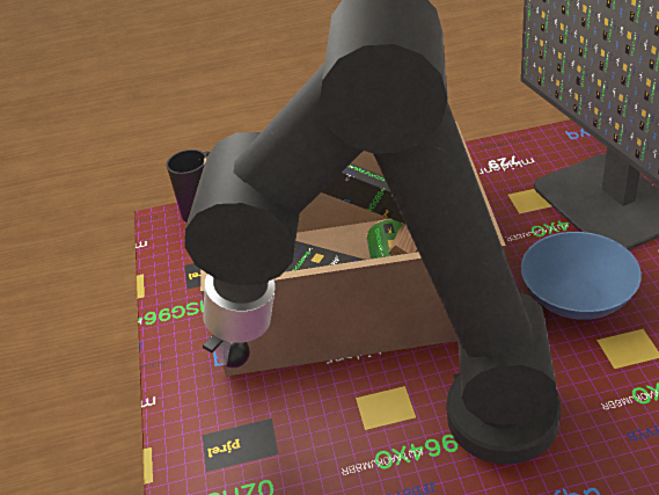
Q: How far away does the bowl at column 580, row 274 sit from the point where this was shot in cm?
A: 125.6 centimeters
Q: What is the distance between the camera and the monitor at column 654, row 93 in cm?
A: 116.7 centimeters
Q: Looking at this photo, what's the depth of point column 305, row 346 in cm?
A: 116.9 centimeters
